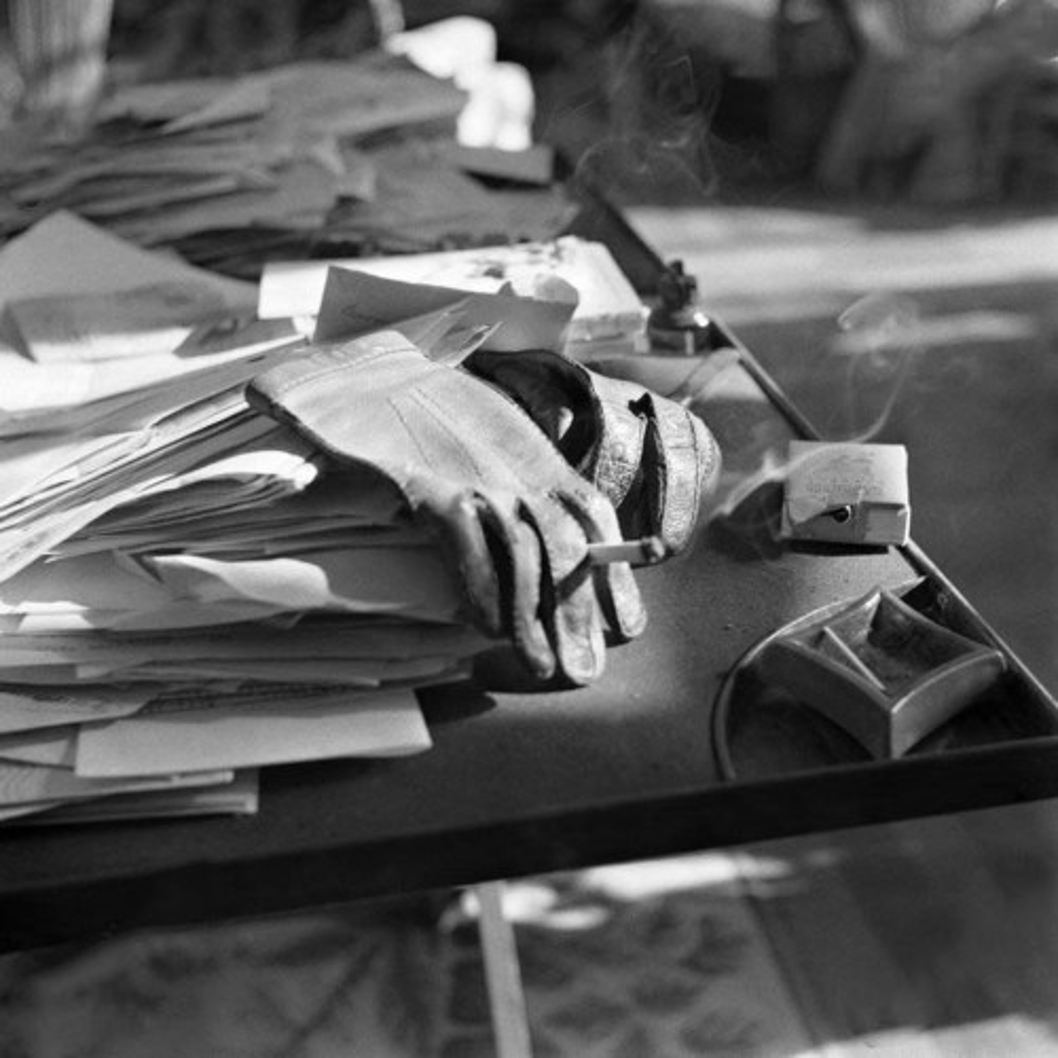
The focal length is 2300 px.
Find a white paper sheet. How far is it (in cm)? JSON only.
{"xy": [254, 735], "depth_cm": 105.0}
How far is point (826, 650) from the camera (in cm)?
109.0
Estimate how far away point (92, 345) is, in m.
1.470
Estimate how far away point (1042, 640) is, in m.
1.942
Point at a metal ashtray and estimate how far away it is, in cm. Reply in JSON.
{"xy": [881, 671], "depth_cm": 109.8}
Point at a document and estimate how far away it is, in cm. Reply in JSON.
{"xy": [487, 274], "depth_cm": 154.4}
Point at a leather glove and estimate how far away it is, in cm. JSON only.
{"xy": [472, 494], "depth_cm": 106.8}
